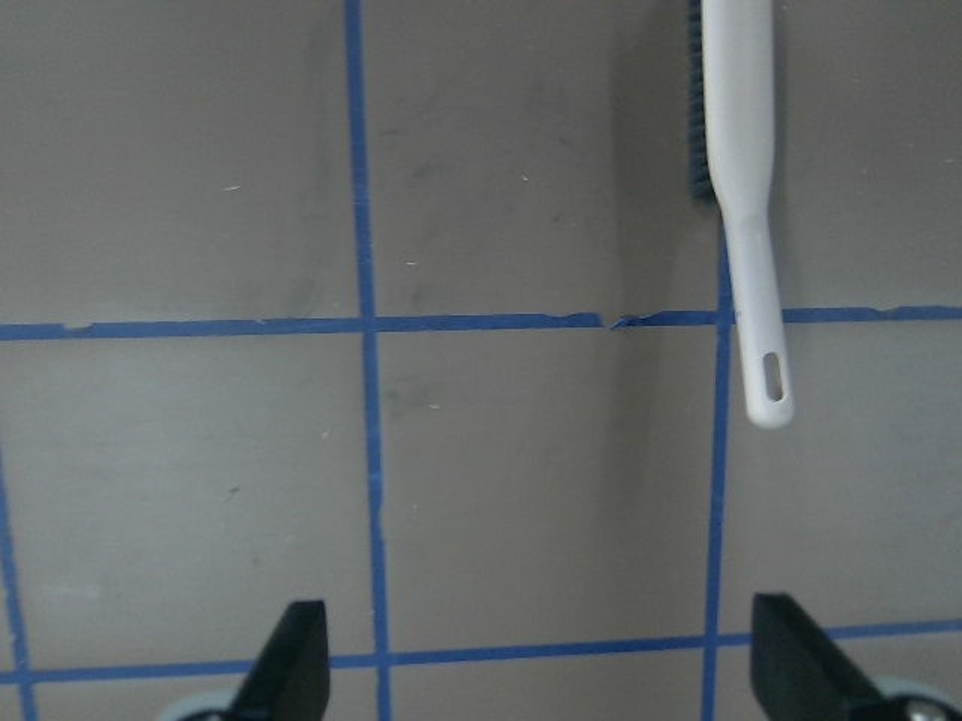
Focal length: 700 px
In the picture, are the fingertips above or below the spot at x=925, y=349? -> below
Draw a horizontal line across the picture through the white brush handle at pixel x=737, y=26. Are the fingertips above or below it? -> below
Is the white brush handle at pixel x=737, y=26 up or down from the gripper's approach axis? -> up
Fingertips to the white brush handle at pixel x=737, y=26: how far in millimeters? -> 354 mm
